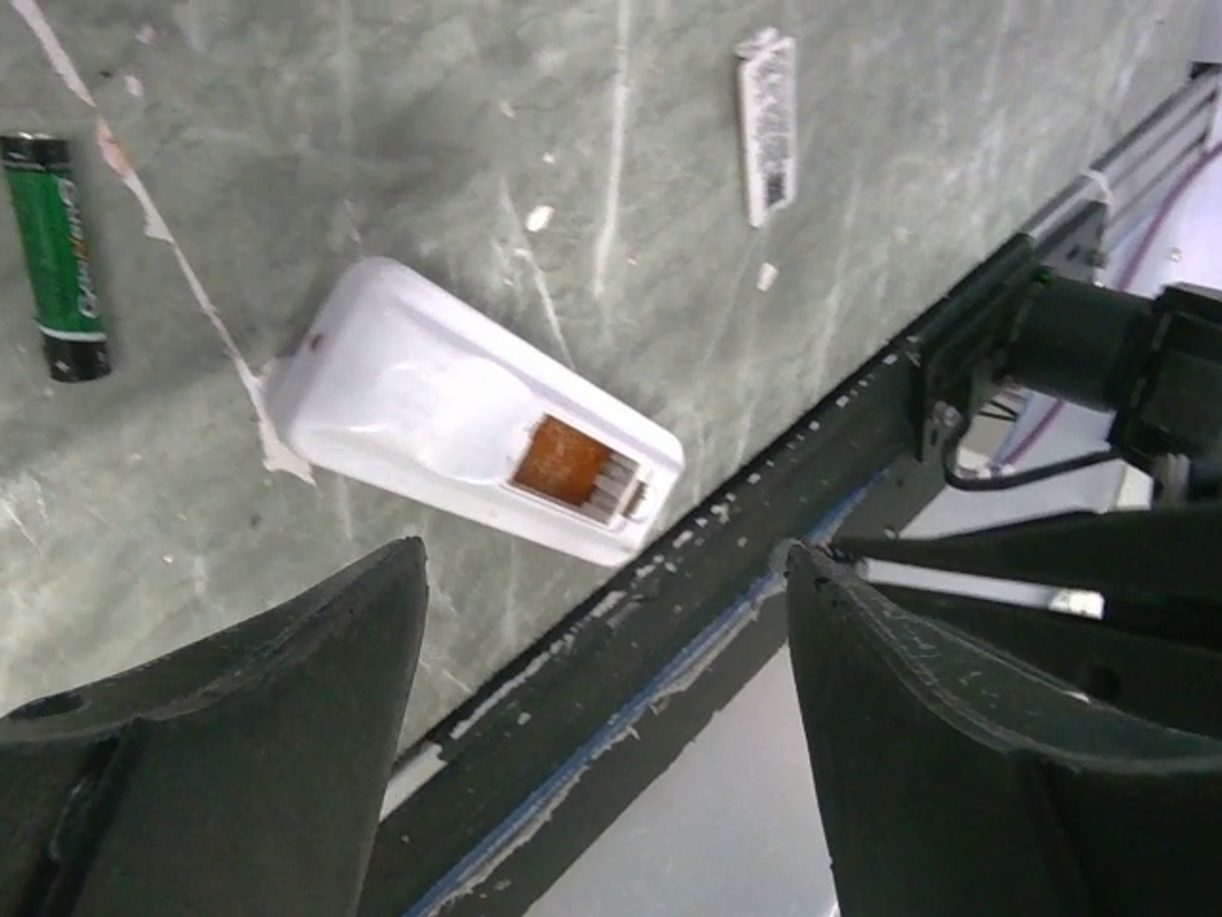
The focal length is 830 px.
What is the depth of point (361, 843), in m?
0.12
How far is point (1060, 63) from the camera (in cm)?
39.6
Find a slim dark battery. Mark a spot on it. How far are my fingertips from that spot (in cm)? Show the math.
Where the fingertips would meet: at (603, 560), depth ≈ 14.9 cm
Slim dark battery: at (35, 153), depth ≈ 13.3 cm
Ahead = object depth - fingertip depth = 13.3 - 14.9 = -1.6 cm
Right of the fingertips ≈ -9.2 cm
Down from the fingertips ≈ -6.8 cm
Straight-line distance = sqrt(ahead^2 + right^2 + down^2) = sqrt((-1.6)^2 + (-9.2)^2 + (-6.8)^2) = 11.6 cm
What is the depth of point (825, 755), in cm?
11.3
